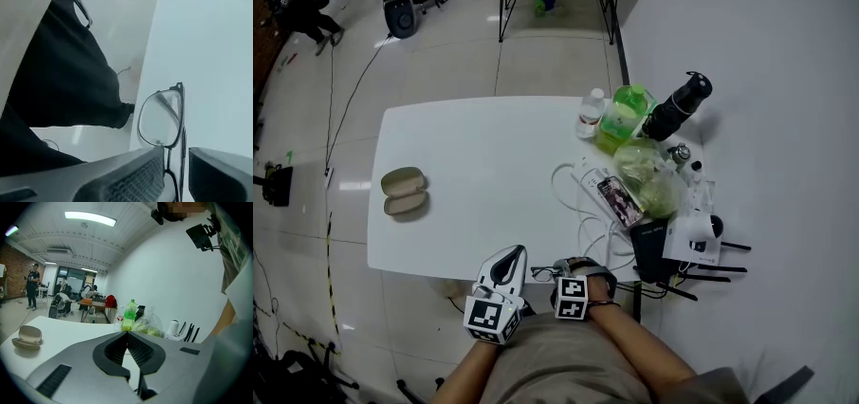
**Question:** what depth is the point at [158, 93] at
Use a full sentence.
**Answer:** The point at [158, 93] lies at roughly 0.156 m from the camera.

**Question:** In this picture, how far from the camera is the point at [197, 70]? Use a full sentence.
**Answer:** The point at [197, 70] lies at roughly 0.158 m from the camera.

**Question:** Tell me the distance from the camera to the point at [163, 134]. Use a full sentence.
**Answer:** The depth of the point at [163, 134] is 0.138 m.

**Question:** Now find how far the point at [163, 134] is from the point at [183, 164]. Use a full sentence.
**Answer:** As the crow flies, the point at [183, 164] to the point at [163, 134] is 0.032 m.

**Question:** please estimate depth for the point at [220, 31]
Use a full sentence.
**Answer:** The distance from the camera to the point at [220, 31] is 0.176 m.

